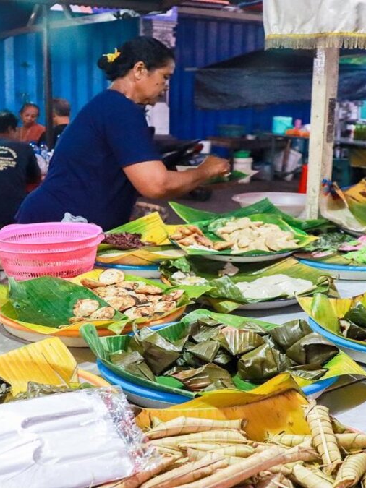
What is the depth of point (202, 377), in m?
1.509
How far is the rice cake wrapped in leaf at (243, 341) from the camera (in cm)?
161.6
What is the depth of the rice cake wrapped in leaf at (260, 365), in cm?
154.1
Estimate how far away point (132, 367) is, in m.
1.546
